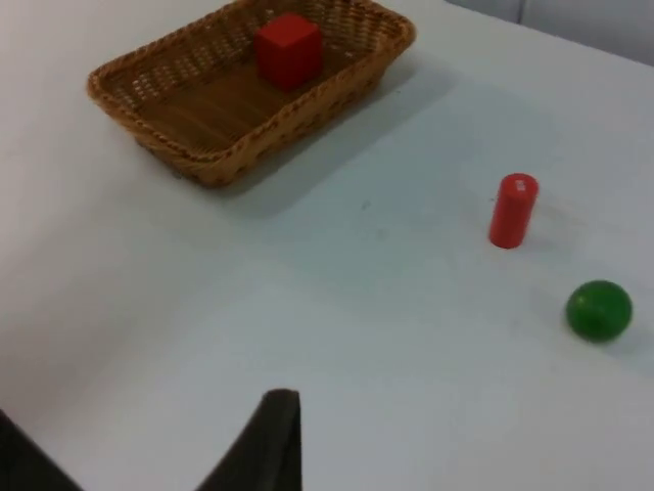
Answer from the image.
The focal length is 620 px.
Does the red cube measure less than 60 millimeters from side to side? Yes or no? No.
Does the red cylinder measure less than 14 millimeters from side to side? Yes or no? No.
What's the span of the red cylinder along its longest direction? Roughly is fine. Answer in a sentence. It measures roughly 64 millimeters.
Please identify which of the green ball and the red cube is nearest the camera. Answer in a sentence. The green ball is closer to the camera.
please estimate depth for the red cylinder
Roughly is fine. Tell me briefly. Somewhere near 485 millimeters.
